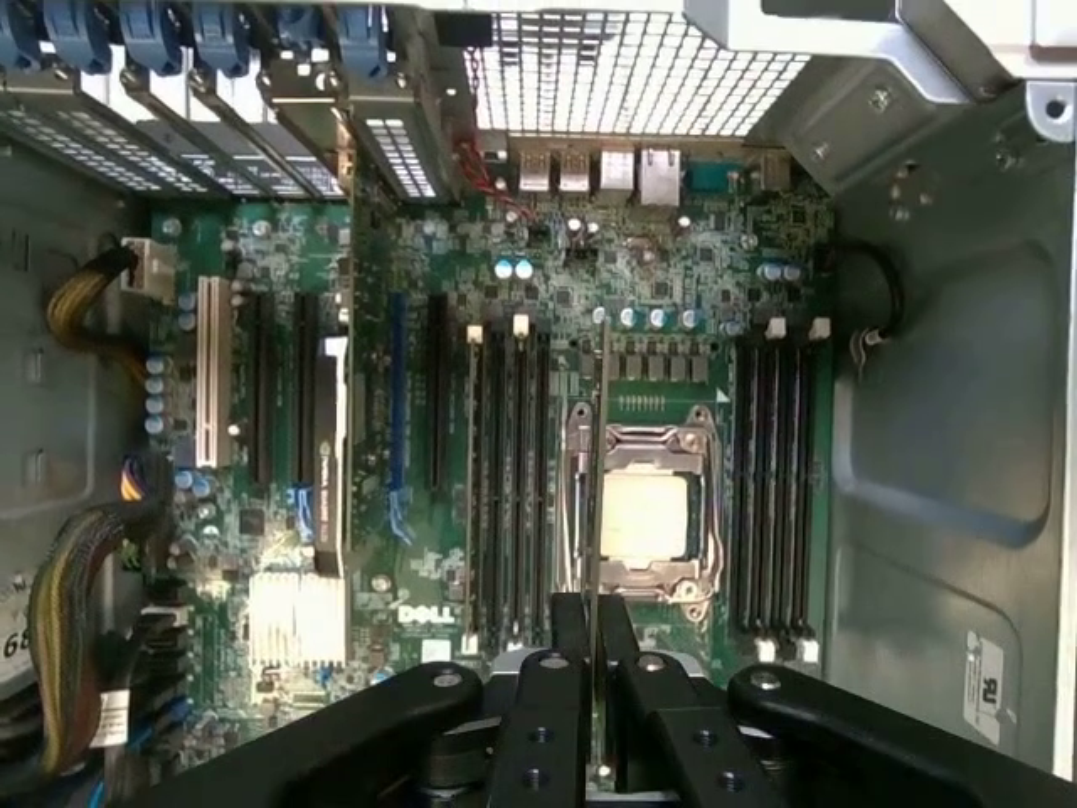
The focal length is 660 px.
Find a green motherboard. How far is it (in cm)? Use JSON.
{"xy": [379, 522], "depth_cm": 28.1}
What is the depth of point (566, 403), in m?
0.312
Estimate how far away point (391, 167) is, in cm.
25.8
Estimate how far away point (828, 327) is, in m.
0.296
